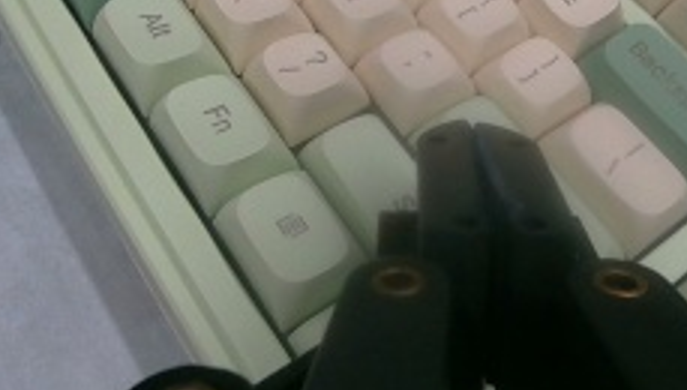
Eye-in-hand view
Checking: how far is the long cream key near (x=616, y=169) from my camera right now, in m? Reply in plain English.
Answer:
Roughly 0.111 meters.
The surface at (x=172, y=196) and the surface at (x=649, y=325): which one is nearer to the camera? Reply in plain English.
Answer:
The surface at (x=649, y=325) is closest.
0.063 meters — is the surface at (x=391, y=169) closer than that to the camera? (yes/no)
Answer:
no
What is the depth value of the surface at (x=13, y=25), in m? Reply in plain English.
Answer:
I'd say 0.130 meters.
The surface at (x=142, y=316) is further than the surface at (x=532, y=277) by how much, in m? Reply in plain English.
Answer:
0.050 meters, approximately.
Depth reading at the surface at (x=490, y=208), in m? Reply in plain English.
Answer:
Approximately 0.081 meters.
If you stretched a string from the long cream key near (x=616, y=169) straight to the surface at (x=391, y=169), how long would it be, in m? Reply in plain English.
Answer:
Approximately 0.040 meters.
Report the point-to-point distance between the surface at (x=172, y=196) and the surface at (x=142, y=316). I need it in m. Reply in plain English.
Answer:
~0.026 meters
